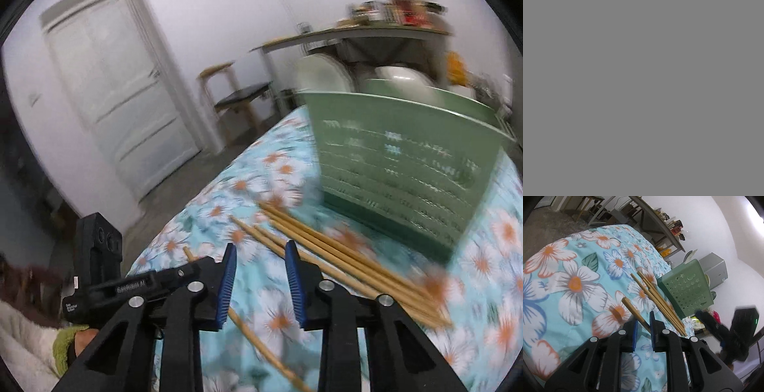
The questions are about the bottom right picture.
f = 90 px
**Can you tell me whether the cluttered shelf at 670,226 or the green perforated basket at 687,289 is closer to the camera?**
The green perforated basket

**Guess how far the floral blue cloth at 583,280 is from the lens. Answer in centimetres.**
8.2 centimetres

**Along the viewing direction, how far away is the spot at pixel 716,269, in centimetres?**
159.7 centimetres

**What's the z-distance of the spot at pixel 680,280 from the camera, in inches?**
9.6 inches

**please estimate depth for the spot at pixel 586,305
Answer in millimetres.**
75 millimetres

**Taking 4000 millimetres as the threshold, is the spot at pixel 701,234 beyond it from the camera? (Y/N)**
N

